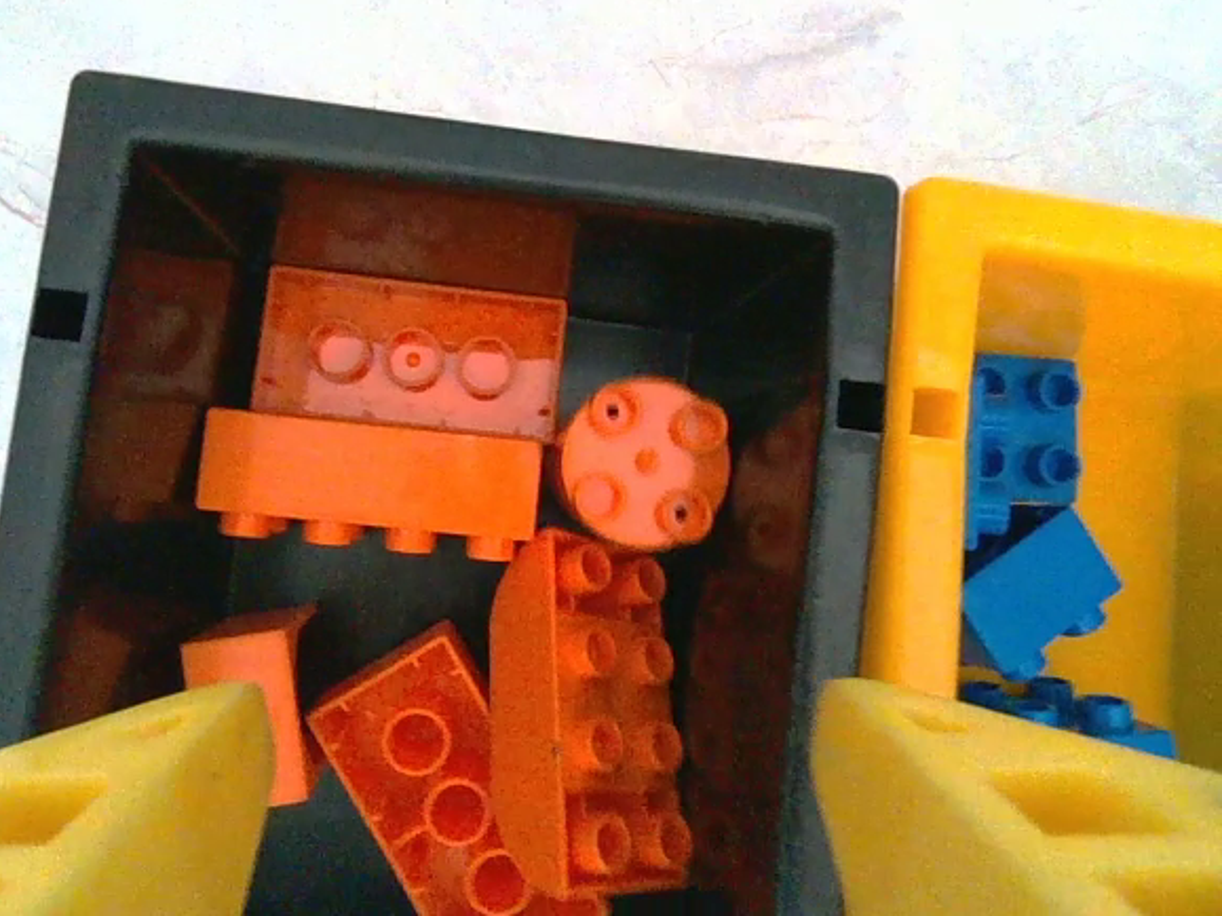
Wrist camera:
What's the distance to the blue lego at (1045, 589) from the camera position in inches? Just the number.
6.3
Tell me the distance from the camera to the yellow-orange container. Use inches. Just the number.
4.9
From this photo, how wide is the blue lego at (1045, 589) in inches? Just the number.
0.8
